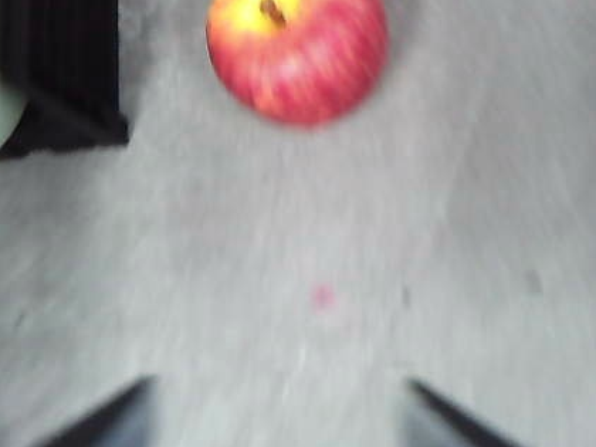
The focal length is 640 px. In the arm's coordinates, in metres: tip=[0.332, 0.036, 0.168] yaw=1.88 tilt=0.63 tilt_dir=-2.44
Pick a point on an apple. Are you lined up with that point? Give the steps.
Apple: pixel (297, 20)
Going straight down, the gripper lands at: (373, 397)
Error right in the image ≈ -0.017 m
Error up in the image ≈ 0.139 m
Image right, in the arm's axes = (cos(yaw), sin(yaw)) = (cos(1.88), sin(1.88)) = (-0.304, 0.953)
Image up, in the arm's axes = (-sin(yaw), cos(yaw)) = (-0.953, -0.304)
Move = error right × image right + error up × image up = -0.017 × (-0.304, 0.953) + 0.139 × (-0.953, -0.304) = (-0.127, -0.058) m
Goal = tip + move = (0.332, 0.036) + (-0.127, -0.058) = (0.205, -0.022) m
Length of the move = √((-0.127)² + (-0.058)²) = 0.140 m
Lined up (within 0.02 m)? 0.140 ≥ 0.02, so no
